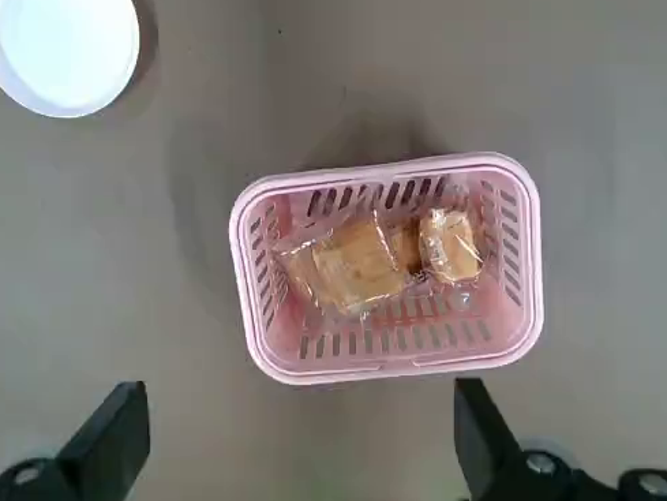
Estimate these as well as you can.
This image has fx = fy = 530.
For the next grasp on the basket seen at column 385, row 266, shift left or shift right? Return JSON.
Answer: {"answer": "right"}
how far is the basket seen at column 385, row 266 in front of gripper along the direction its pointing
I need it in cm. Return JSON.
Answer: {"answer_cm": 33.8}
